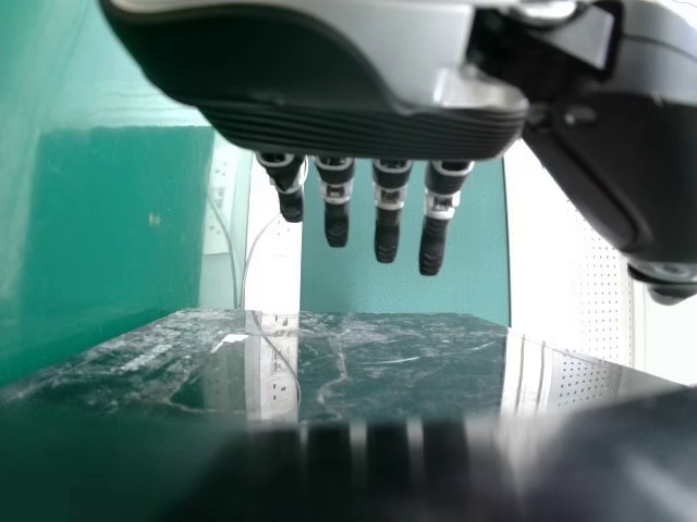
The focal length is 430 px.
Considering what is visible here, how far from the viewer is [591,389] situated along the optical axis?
0.156 metres

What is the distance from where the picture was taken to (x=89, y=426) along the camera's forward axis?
9.7cm

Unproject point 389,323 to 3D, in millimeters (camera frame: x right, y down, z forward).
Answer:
(24, 53, 305)

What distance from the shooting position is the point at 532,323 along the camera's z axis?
0.731 metres

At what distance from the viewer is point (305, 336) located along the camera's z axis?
0.248m

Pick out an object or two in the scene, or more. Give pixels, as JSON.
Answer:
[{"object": "wall socket strip", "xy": [278, 262]}]

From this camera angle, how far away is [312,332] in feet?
0.859

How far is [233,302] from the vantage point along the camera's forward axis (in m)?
0.586

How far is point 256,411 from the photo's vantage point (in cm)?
12.9

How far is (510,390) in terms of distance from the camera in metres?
0.159
